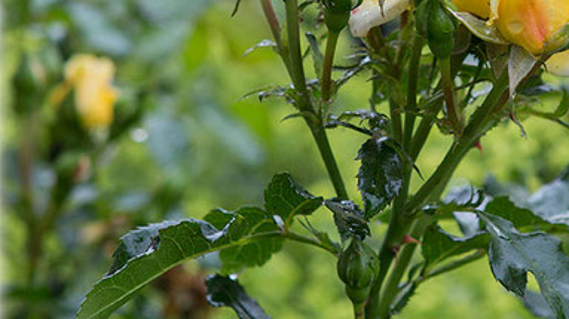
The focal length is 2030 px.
Measure the green rose leaf at (174,251) for me, longest side. I need it in mm. Tell me briefly. -> 55 mm end to end.
